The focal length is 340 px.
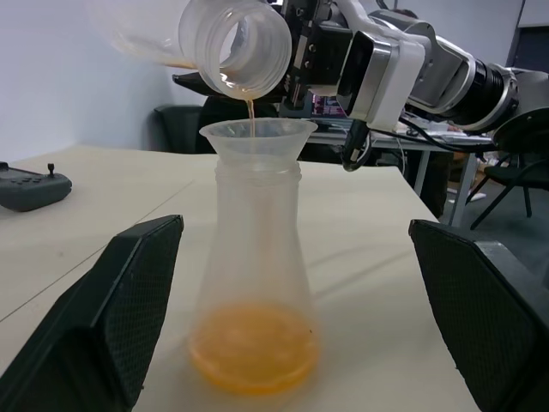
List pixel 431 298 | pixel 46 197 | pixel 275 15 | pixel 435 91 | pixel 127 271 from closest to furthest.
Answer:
pixel 127 271 < pixel 431 298 < pixel 275 15 < pixel 435 91 < pixel 46 197

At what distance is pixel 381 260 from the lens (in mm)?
336

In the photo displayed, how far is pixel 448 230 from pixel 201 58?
153mm

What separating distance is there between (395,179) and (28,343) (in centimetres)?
65.8

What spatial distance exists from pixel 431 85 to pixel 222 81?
17.3cm

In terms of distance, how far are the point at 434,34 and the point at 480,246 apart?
22.6 cm

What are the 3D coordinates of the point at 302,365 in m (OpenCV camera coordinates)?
(0.018, 0.097, 0.207)

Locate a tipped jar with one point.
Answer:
(232, 44)

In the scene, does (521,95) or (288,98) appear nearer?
(288,98)

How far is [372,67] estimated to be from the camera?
17.8 centimetres

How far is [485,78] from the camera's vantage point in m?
0.27

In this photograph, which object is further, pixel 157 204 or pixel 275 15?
pixel 157 204

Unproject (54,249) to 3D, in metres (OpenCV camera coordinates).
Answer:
(-0.226, 0.043, 0.346)

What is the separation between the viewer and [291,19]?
19.2 cm

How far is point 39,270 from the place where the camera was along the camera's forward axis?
1.004 ft

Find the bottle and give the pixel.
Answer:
(255,258)

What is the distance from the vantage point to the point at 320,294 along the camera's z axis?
27.7 centimetres

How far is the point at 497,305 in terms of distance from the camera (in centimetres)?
6.3

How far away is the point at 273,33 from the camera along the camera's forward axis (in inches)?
7.17
